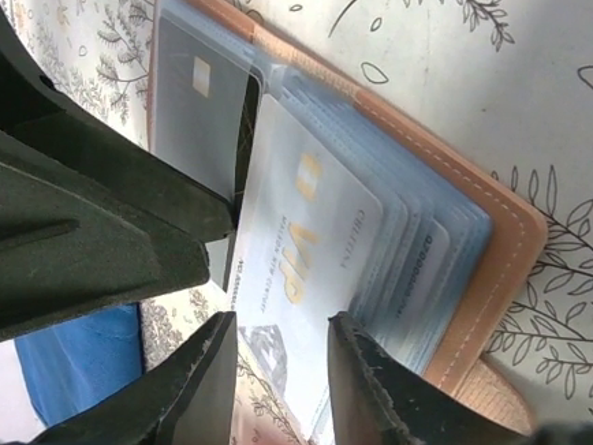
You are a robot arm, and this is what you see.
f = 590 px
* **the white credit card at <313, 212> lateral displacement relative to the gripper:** 0.8 centimeters to the right
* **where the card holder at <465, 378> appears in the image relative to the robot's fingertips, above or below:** below
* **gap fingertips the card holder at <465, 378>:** 4.7 centimeters
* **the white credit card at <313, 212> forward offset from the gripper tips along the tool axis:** 2.4 centimeters
